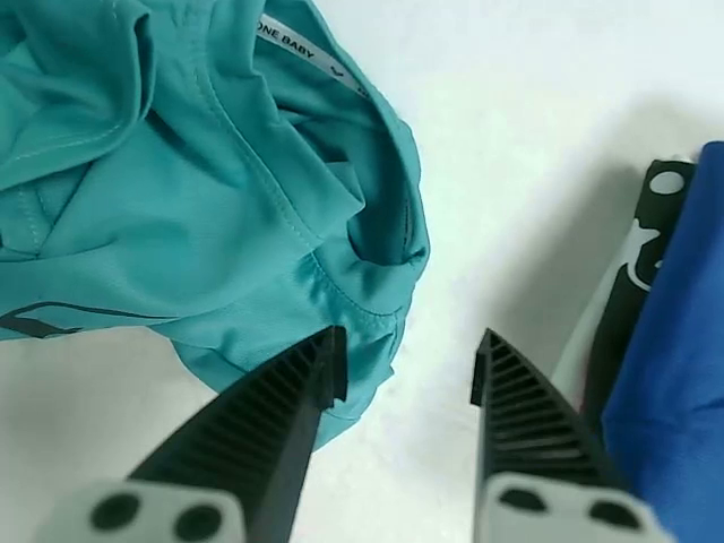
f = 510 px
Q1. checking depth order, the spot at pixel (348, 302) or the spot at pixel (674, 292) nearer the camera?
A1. The spot at pixel (674, 292).

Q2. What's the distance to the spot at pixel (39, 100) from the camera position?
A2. 19 centimeters.

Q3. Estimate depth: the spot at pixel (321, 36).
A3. 20 centimeters.

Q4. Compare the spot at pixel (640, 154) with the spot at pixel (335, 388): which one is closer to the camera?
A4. The spot at pixel (335, 388).

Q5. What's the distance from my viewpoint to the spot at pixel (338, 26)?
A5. 21 centimeters.

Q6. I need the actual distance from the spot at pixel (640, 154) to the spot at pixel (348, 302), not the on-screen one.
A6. 14 centimeters.

